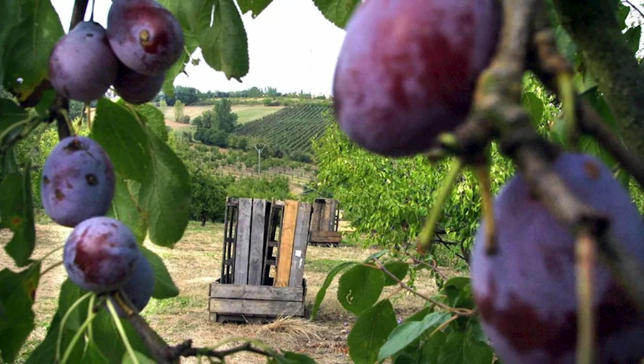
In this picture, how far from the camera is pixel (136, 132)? About 55.4 cm.
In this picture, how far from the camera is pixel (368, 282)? About 62.2 cm.
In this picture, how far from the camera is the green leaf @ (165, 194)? About 55.5 cm.
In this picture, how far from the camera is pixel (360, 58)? About 45.0 cm.
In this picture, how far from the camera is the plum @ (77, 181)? About 52.1 cm.
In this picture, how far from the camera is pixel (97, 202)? About 52.5 cm.
